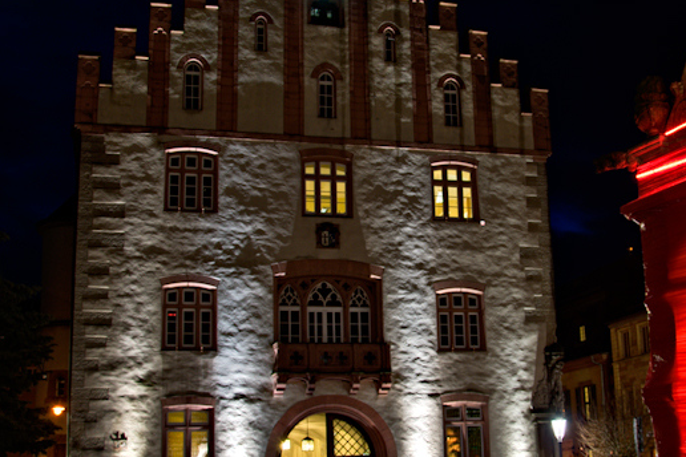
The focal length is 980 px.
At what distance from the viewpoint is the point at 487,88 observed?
27520mm

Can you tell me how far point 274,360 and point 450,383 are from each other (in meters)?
4.58

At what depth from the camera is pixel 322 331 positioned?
25.2m

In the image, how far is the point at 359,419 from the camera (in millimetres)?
24974

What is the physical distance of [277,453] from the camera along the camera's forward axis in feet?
79.8

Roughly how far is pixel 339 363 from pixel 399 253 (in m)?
3.38

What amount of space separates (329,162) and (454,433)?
7824mm

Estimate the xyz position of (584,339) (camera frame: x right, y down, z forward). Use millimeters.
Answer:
(11329, 5222, 45506)

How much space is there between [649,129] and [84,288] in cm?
1988

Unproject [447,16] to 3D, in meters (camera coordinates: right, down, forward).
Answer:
(2.96, -6.02, 27.79)

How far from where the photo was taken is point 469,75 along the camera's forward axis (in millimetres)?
27453

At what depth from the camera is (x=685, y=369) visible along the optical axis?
621cm

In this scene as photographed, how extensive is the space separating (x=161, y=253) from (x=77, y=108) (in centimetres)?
429

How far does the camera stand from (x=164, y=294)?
81.2ft

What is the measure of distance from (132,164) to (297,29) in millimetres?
5742

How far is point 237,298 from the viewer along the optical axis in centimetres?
2491

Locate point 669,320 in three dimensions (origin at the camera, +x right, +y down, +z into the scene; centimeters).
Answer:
(219, 62, 645)

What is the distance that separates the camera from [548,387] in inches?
1015
